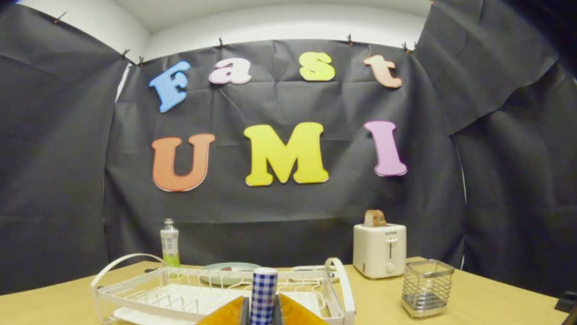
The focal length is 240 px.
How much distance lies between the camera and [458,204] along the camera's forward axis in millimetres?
902

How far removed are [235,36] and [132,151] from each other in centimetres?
105.0

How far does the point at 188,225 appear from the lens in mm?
863

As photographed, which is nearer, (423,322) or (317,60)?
(423,322)

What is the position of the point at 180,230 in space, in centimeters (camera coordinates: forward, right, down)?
(85.3, -44.2, 30.5)

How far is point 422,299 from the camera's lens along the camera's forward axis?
286 mm

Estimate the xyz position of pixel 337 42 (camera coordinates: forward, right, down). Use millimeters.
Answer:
(1289, 326, -890)

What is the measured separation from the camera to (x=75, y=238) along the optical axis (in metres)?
0.605

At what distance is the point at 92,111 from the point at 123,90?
0.297 metres

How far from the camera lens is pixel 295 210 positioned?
2.974 feet

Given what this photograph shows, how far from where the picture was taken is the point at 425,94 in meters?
1.122

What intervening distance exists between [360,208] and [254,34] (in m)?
1.373

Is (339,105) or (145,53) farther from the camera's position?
(145,53)

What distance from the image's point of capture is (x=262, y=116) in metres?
1.064

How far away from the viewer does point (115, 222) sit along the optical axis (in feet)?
2.676

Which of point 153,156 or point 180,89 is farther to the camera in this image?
point 180,89

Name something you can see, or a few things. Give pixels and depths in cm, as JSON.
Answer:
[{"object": "spoon", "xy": [261, 323], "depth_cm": 9.5}]

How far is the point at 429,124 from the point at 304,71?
0.715 metres
